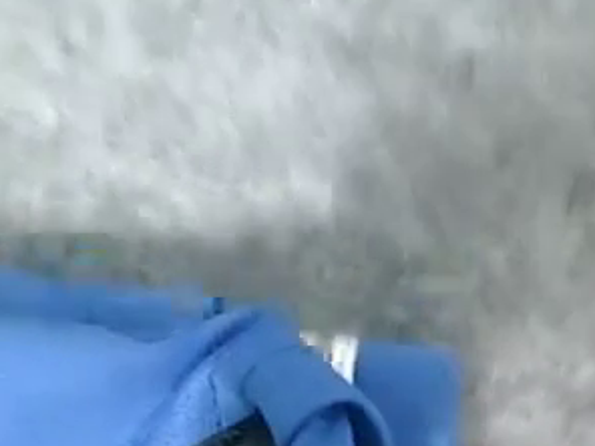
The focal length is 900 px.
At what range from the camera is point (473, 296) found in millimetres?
151

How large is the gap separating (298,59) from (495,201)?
1.54 inches

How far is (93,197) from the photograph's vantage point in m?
0.151

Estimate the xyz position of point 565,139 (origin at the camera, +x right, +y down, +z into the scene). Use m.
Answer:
(0.043, -0.013, 0.145)

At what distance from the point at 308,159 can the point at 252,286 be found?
2.3 centimetres

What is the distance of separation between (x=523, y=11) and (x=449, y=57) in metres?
0.013

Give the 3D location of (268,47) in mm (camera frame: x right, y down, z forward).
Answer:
(-4, -27, 145)

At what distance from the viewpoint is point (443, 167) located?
0.483 feet

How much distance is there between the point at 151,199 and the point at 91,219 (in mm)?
11

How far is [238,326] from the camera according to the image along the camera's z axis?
13.6 cm

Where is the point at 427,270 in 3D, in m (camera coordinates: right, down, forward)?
(0.022, 0.008, 0.150)

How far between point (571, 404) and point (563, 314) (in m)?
0.017

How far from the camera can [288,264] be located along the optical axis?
0.152m

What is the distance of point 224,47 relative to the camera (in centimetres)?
14.6

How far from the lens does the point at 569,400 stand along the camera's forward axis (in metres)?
0.153

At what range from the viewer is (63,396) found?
0.459 ft

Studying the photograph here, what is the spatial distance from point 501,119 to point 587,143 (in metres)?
0.015

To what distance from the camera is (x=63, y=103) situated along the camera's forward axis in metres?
0.149
